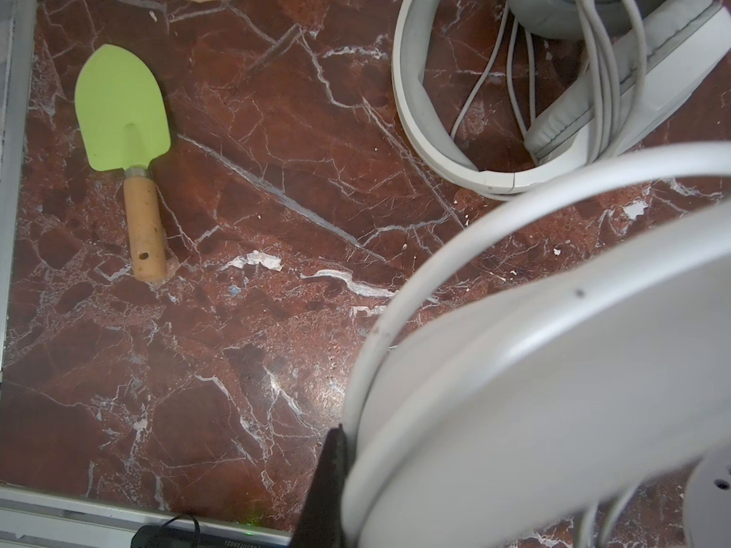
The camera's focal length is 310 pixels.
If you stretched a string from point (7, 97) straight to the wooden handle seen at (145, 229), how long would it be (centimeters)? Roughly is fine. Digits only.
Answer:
24
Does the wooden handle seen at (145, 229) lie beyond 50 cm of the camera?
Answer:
no
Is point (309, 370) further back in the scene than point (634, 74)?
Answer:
yes
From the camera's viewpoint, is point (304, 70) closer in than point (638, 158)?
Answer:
no
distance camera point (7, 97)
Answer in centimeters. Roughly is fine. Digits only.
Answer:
30
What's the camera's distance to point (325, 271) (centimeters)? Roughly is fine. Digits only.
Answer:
28
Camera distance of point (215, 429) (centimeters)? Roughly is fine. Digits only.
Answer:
28
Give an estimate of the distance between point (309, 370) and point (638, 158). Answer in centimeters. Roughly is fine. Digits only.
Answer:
27
